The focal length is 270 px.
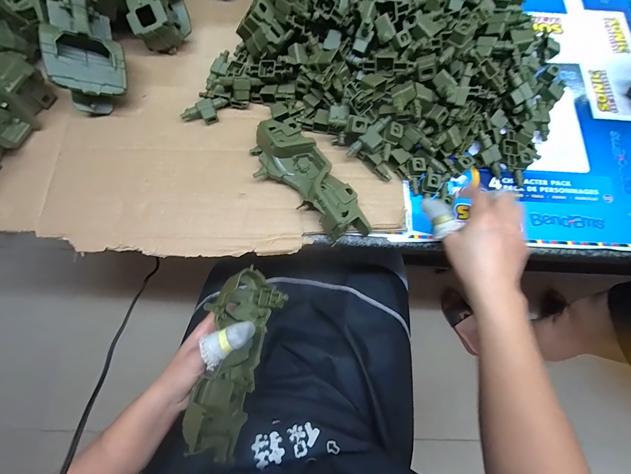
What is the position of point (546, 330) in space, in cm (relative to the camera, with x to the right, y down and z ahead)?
(57.8, 23.4, 67.9)

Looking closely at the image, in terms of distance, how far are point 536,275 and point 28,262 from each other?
2.03 meters

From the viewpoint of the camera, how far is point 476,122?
14.16 inches

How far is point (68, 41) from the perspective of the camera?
1.023 ft

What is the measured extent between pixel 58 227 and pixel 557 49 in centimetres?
73.9

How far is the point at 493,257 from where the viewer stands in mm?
267

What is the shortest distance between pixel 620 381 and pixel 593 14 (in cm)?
140.4

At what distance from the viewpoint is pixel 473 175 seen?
1.221ft

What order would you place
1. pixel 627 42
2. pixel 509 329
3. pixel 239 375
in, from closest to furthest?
1. pixel 509 329
2. pixel 239 375
3. pixel 627 42

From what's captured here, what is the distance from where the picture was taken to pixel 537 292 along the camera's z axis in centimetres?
100.2

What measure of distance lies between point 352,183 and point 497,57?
0.24 metres

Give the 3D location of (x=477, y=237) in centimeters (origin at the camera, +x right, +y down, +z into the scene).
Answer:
(16.2, 0.1, 27.2)

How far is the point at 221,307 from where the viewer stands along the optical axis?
29.7cm

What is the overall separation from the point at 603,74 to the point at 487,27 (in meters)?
0.25

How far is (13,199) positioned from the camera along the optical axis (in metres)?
0.34

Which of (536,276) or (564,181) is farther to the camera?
(536,276)

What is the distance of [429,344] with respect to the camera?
37.08 inches

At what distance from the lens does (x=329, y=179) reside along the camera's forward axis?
330 millimetres

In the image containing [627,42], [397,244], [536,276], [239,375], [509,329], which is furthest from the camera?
[536,276]

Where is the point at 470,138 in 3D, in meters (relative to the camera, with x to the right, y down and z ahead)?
(0.208, -0.131, 0.363)

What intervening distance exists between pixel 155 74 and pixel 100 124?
10.7 cm

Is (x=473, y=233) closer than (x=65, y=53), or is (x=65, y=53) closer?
(x=473, y=233)

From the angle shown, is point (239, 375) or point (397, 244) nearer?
point (239, 375)
